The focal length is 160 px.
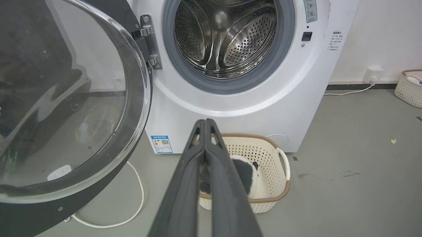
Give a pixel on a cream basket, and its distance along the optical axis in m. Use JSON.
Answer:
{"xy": [279, 164], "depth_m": 0.499}

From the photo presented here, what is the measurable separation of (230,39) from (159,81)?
436 mm

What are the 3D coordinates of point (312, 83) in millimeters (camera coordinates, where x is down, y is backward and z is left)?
(-90, -458, -297)

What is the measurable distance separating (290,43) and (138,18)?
388mm

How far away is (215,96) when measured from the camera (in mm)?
520

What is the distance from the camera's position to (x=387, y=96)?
0.967 meters

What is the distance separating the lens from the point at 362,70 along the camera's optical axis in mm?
968

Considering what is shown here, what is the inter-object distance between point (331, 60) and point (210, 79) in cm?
33.7

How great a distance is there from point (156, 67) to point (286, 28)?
35.7 centimetres

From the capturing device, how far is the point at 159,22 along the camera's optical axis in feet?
1.301

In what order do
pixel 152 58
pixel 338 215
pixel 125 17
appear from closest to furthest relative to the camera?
pixel 125 17 < pixel 152 58 < pixel 338 215

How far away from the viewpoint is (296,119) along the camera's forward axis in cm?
54.3

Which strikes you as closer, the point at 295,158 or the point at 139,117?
the point at 139,117

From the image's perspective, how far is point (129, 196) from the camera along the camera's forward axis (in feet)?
1.905

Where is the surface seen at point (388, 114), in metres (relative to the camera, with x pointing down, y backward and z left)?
(0.000, -0.837, -0.993)

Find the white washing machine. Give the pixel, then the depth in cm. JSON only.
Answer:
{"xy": [250, 115], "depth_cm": 53.9}

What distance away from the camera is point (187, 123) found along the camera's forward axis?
1.877ft

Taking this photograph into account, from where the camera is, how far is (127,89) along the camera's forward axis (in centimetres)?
34.6

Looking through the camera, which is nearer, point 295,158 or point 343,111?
point 295,158
